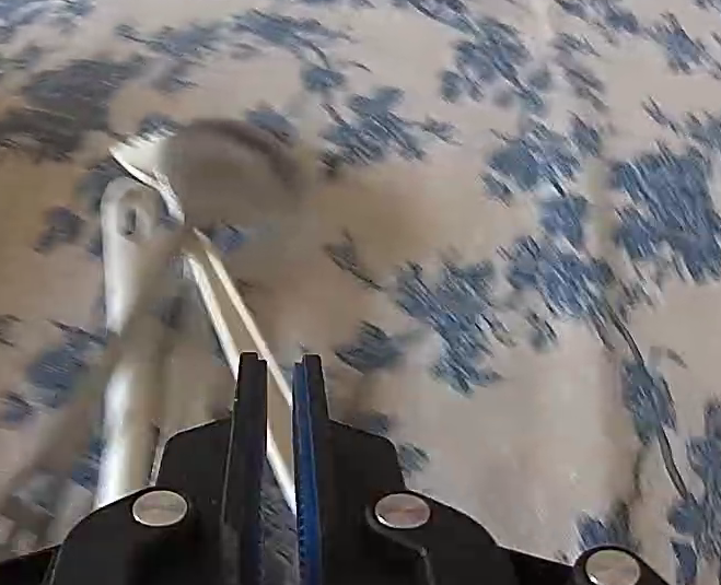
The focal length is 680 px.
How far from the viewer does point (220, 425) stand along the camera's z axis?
0.330 ft

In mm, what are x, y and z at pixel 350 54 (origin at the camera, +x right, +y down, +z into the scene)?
(-3, -95, 260)

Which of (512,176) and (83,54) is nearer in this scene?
(512,176)

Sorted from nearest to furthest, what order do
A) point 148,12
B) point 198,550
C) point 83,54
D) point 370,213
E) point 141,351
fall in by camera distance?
point 198,550
point 141,351
point 370,213
point 83,54
point 148,12

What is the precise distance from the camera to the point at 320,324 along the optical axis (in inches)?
7.30

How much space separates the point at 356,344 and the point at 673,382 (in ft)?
0.310

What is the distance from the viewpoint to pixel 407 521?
8.2 centimetres

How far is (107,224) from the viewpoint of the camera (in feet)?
0.605

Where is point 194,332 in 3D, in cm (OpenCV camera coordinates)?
(-4.4, 1.1, 17.8)

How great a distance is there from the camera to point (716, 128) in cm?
25.5

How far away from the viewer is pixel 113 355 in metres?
0.171

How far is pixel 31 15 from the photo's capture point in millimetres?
264

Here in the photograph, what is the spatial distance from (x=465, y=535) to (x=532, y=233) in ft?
0.483

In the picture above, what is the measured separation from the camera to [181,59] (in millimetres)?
250

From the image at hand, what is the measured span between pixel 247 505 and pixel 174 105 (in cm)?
18.4

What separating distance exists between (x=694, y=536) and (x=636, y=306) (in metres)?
0.074

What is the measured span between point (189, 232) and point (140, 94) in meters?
0.083

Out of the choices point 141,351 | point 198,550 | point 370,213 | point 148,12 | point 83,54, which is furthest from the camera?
point 148,12

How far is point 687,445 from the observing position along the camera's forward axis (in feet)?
0.562

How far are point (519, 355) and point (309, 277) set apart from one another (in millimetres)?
64

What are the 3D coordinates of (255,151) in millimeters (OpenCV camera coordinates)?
(-34, -46, 214)

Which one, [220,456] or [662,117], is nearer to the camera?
[220,456]

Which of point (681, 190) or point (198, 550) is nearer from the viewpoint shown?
point (198, 550)
